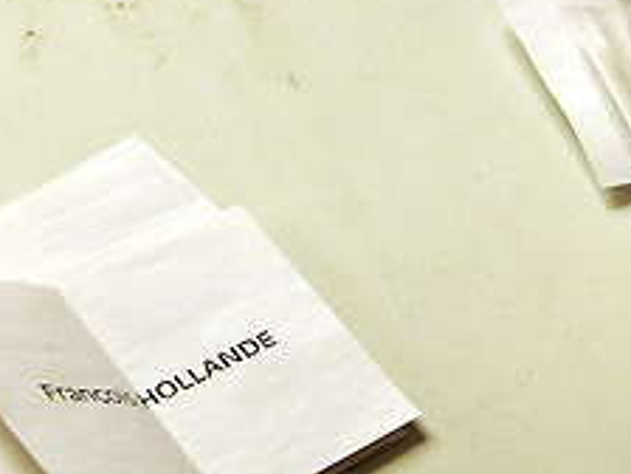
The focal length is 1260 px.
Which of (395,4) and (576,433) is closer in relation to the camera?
(576,433)

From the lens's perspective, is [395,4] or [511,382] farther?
[395,4]

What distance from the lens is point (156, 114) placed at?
0.79 m

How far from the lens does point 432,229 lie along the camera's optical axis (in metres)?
0.74

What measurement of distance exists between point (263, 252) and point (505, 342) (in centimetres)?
14

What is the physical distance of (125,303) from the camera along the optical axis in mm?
686

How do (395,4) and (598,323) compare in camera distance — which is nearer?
(598,323)

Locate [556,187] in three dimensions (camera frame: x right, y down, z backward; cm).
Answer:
(14, -3, -76)

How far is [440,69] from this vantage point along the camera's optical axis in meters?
0.81

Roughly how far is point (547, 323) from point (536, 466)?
87 mm

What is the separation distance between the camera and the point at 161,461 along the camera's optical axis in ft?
2.06

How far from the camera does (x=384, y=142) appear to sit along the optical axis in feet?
2.55

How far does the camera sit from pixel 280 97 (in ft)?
2.61

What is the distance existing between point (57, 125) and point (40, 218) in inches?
3.1

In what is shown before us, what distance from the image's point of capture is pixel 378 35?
83 cm

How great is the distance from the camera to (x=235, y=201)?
75 centimetres

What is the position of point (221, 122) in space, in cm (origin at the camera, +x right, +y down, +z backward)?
(-6, -7, -78)

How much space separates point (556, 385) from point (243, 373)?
16 cm

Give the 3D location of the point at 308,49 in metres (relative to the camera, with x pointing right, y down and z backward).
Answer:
(0.00, -0.12, -0.82)

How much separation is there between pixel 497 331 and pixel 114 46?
0.31 m

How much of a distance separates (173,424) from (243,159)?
18 centimetres
